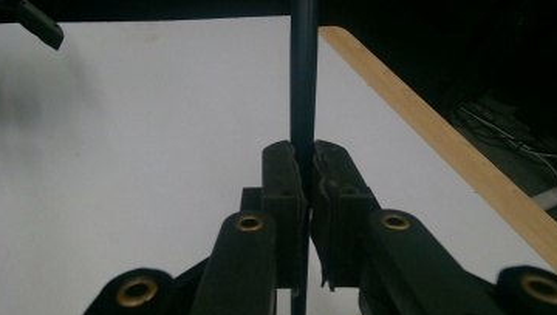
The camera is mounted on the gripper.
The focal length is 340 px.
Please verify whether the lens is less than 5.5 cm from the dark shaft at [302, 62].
No
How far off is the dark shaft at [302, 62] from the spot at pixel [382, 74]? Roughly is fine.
49 cm
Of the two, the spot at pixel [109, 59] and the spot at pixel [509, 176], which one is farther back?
The spot at pixel [509, 176]
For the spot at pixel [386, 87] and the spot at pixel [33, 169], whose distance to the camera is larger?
The spot at pixel [386, 87]
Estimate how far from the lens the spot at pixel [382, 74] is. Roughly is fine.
55 cm
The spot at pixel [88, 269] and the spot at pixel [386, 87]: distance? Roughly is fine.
46 cm
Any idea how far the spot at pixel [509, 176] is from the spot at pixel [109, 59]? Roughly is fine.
171 cm
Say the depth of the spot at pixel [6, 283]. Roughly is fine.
22 cm
